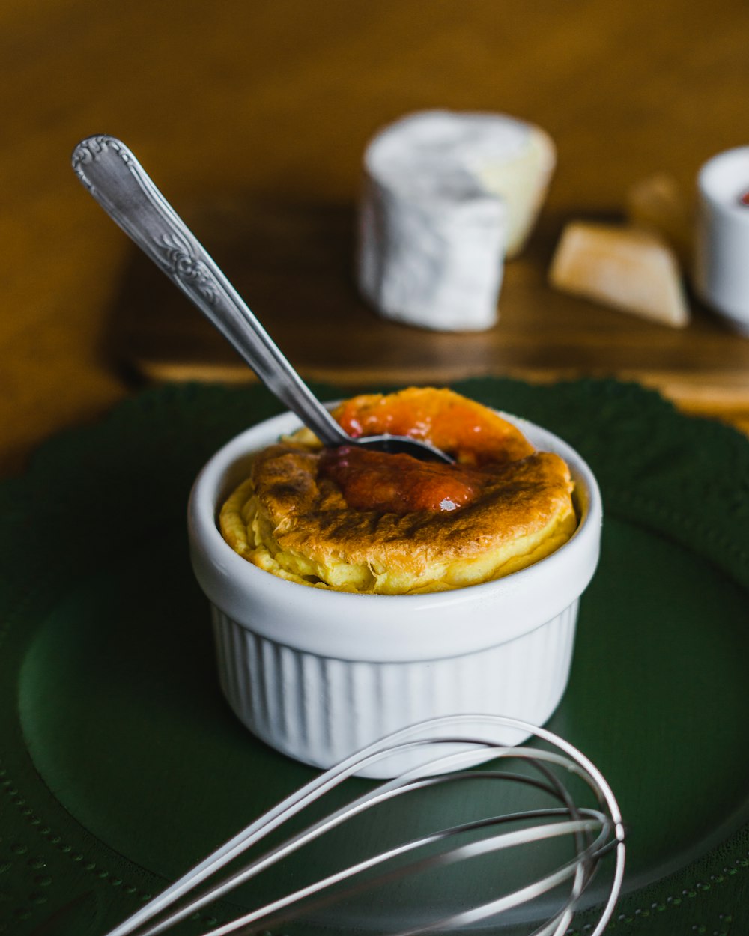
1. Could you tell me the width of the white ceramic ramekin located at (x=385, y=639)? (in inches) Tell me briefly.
The white ceramic ramekin located at (x=385, y=639) measures 3.3 inches across.
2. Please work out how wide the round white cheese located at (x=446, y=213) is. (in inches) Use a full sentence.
A grasp on the round white cheese located at (x=446, y=213) requires a jaw opening of about 3.2 inches.
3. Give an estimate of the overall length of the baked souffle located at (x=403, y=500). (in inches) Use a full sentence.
The overall length of the baked souffle located at (x=403, y=500) works out to 3.1 inches.
